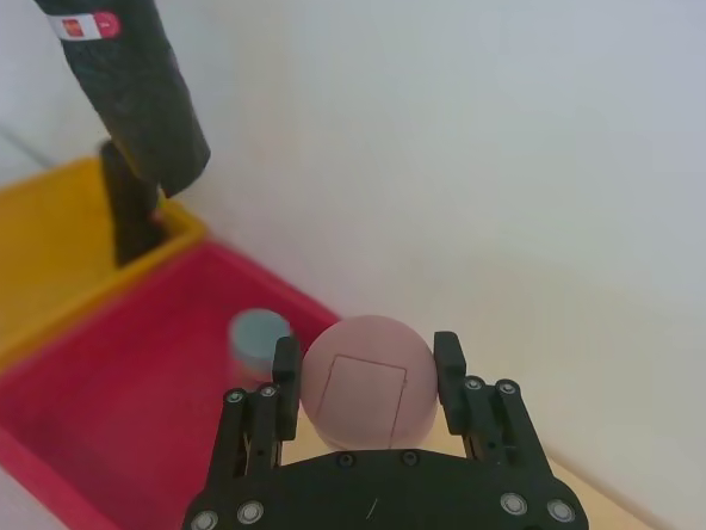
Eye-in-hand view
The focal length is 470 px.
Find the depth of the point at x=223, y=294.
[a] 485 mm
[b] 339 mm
a
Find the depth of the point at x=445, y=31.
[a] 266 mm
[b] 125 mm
a
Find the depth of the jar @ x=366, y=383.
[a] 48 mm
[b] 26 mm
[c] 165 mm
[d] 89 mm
c
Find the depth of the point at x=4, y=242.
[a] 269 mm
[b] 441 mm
b
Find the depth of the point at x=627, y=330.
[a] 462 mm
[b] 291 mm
b
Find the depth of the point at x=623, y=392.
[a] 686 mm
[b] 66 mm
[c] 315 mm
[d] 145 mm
c
